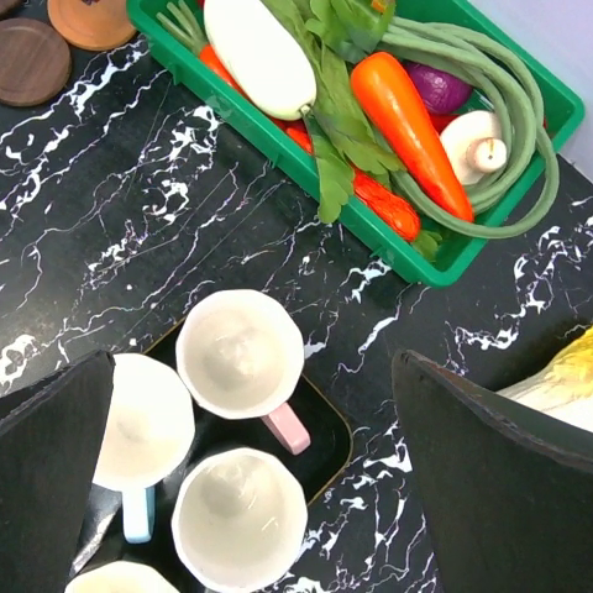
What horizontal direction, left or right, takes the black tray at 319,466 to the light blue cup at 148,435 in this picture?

left

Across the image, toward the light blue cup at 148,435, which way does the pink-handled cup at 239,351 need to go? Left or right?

left

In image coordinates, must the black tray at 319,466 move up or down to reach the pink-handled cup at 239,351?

up

